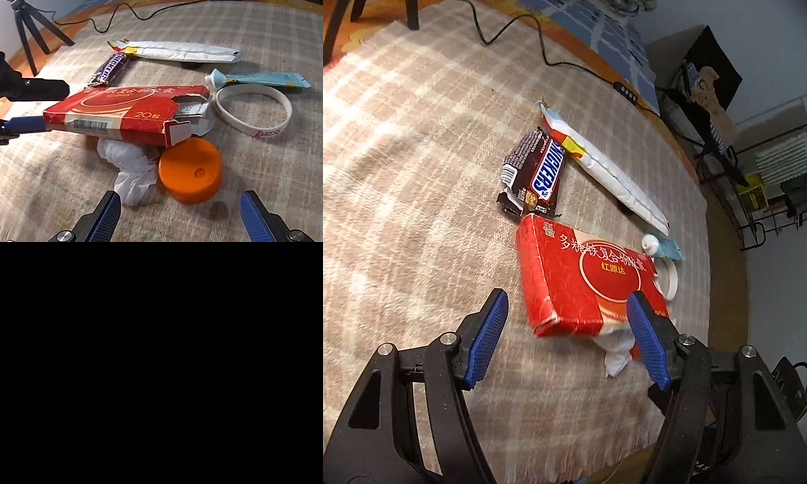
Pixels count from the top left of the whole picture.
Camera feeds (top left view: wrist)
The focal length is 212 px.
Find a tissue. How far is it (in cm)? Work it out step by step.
Pixel: (130, 164)
Endpoints: (119, 140), (142, 195)
Span in the image = sqrt((142 - 119)^2 + (195 - 140)^2) = 60 px
Actual span ≈ 4.6 cm
Depth = focal length * actual span / span in the image = 212 * 4.6 / 60 = 16.3 cm
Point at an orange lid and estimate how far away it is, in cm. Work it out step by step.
Pixel: (190, 171)
Endpoints: (162, 185), (221, 158)
Span in the image = sqrt((221 - 162)^2 + (185 - 158)^2) = 65 px
Actual span ≈ 4.5 cm
Depth = focal length * actual span / span in the image = 212 * 4.5 / 65 = 14.7 cm
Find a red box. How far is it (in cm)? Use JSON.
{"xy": [123, 109], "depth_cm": 16.2}
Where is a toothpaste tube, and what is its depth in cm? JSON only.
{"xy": [260, 79], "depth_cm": 19.2}
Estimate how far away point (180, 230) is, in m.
0.145
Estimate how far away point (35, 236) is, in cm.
16.1
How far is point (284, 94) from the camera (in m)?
0.198
